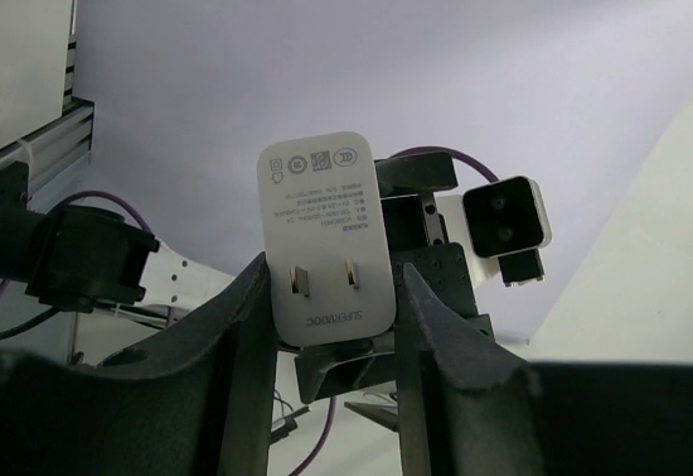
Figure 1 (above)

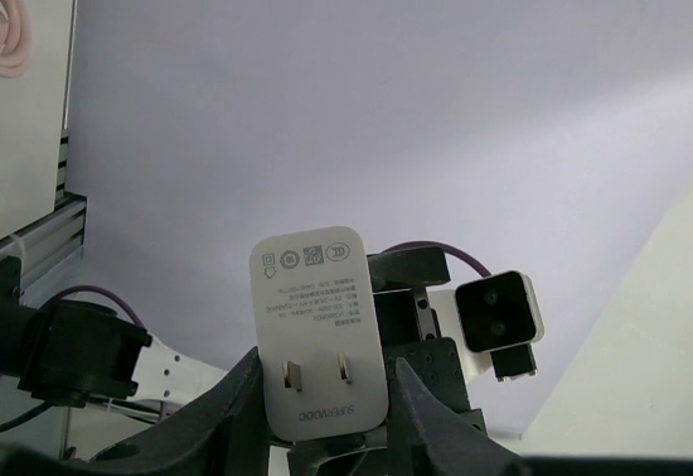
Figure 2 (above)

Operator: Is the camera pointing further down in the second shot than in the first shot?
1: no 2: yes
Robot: 1
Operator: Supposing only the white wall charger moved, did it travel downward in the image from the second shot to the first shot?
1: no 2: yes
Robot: 1
